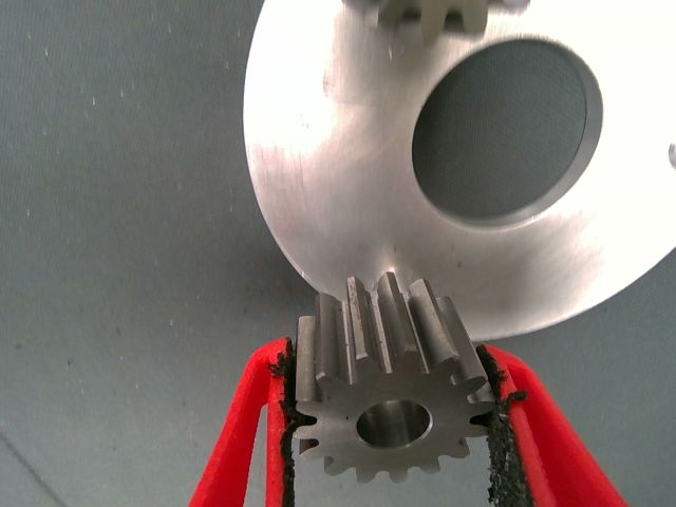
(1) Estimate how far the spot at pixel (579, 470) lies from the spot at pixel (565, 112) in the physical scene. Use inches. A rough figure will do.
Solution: 4
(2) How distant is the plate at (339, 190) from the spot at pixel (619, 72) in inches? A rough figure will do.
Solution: 3
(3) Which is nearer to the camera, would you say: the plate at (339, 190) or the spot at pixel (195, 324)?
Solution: plate at (339, 190)
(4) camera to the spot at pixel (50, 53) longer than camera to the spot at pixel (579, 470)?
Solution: Yes
